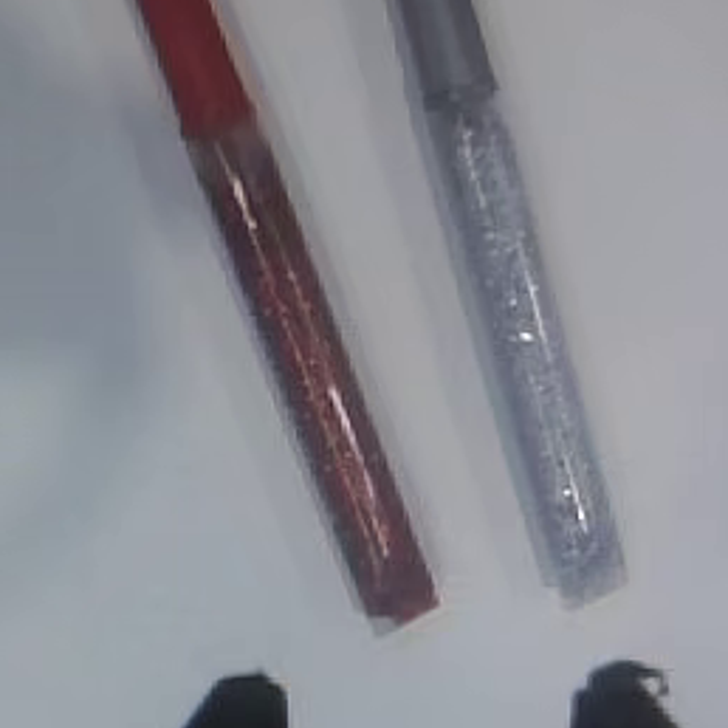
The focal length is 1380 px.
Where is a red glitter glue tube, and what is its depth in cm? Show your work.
Location: (229, 153)
Edges: (245, 294), (313, 268)
Apparent size = √((313 - 245)² + (294 - 268)²) = 73 px
Physical size ≈ 1.3 cm
Distance = focal length × physical size / apparent size = 1380 × 1.3 / 73 = 24.6 cm
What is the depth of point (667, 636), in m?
0.278
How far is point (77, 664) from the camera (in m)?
0.262
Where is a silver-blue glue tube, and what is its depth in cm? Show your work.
Location: (557, 466)
Edges: (463, 265), (537, 245)
Apparent size = √((537 - 463)² + (265 - 245)²) = 77 px
Physical size ≈ 1.4 cm
Distance = focal length × physical size / apparent size = 1380 × 1.4 / 77 = 25.1 cm
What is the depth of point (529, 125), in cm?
25.8
